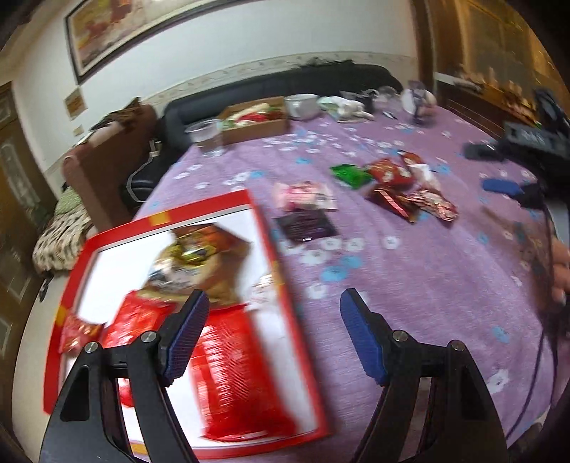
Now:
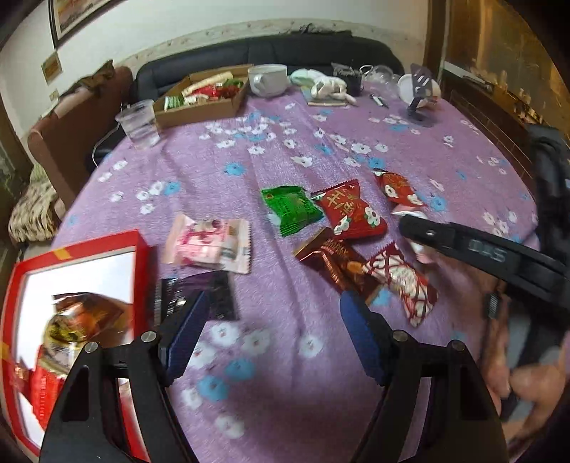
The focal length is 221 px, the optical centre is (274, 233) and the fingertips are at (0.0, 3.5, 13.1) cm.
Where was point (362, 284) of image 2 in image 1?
[408, 206]
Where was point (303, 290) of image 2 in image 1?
[375, 214]
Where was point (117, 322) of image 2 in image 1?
[238, 247]
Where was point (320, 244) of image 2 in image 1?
[377, 188]
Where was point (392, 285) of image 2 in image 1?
[427, 203]
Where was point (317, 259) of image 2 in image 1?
[378, 195]
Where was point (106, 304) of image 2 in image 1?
[230, 233]
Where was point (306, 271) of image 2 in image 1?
[373, 205]
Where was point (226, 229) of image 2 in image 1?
[316, 185]
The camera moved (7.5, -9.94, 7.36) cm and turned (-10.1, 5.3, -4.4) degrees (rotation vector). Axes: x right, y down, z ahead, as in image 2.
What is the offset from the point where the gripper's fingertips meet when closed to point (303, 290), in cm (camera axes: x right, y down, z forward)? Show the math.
Match in image 1: (375, 214)
Lens distortion: small
Without the rotation = (375, 214) rotated by (10.1, -5.3, 4.4) degrees = (356, 182)
Disparity in y = 182 - 290 = -108 px
Pixels from centre = 182 - 233 = -51 px
Depth = (focal length × move down - pixels from centre × move ahead) / disparity = (221 × (-9.94) - (-51) × 7.36) / (-108) = (-2196.74 - (-375.36)) / (-108) = -1821.38 / (-108) = 16.9 cm
Right of the camera ≈ 2.3 cm
Down from the camera ≈ 4.5 cm
Offset = (right, down, depth) - fingertips = (2.3, 4.5, 16.9) - (0.0, 3.5, 13.1) = (2.3, 1.0, 3.8) cm
Between the fingers? no
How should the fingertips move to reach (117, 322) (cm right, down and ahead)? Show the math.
Match in image 1: (238, 247)
Lens distortion: too large to triangulate
Depth ≈ 13.6 cm
Right of the camera ≈ -12.8 cm
Down from the camera ≈ 7.3 cm
Offset = (right, down, depth) - fingertips = (-12.8, 7.3, 13.6) - (0.0, 3.5, 13.1) = (-12.8, 3.8, 0.5) cm
Between the fingers? no
